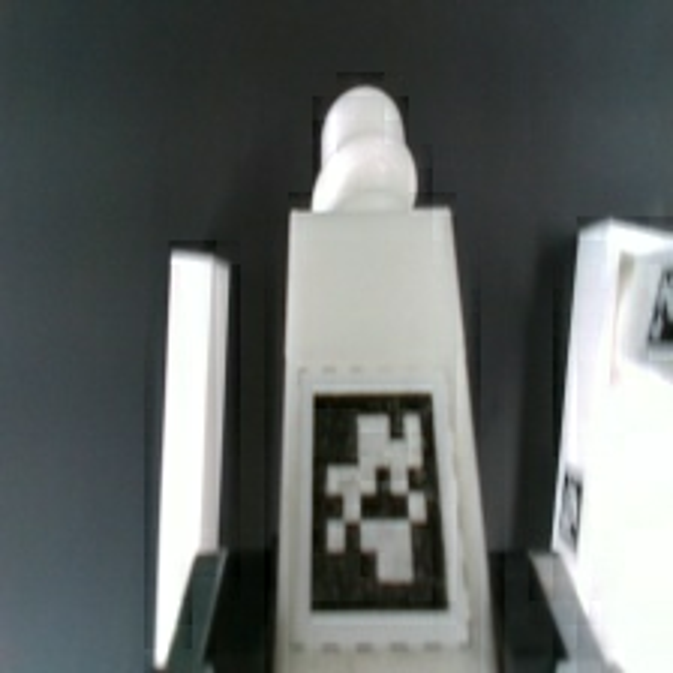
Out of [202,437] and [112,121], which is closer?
[202,437]

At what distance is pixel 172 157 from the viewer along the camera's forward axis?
25.6 centimetres

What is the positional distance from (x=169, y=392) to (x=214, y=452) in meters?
0.03

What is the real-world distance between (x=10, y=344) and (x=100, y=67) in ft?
0.32

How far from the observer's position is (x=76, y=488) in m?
0.26

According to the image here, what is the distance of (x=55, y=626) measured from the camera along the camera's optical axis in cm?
25.5

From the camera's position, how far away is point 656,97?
244 millimetres

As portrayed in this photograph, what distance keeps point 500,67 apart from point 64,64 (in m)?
0.23

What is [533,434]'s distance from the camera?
245 mm

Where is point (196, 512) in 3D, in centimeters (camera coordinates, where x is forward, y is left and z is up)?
(22.5, 6.8, -4.8)

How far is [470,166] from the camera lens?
249 millimetres

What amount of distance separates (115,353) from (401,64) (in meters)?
0.17

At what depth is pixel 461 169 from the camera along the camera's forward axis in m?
0.25

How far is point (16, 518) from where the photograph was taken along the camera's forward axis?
0.26 metres

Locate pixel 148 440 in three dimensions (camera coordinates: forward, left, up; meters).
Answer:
(0.254, 0.103, -0.033)

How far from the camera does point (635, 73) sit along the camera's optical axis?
0.24m

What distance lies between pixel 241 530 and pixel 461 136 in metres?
0.16

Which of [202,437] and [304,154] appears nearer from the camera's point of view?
[202,437]

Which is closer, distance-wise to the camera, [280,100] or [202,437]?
[202,437]

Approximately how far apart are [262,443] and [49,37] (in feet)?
0.56

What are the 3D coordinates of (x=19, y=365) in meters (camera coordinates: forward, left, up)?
(0.258, 0.174, -0.010)
